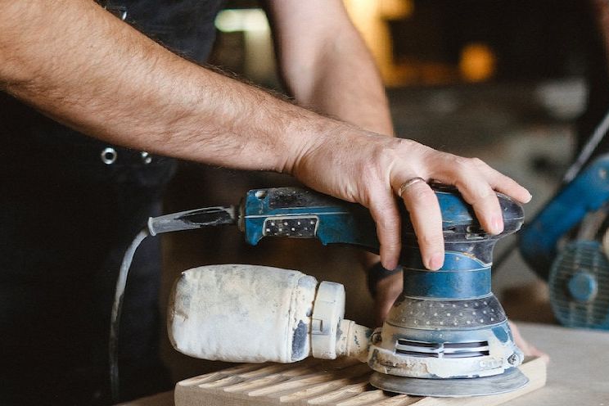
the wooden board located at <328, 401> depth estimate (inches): 43
